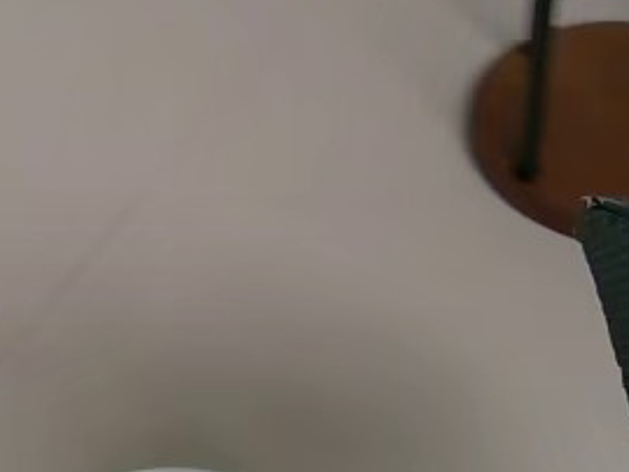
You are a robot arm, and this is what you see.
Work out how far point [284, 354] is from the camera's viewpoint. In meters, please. 0.284 m
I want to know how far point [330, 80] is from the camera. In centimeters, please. 35.6 cm
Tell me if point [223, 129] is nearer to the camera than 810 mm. yes
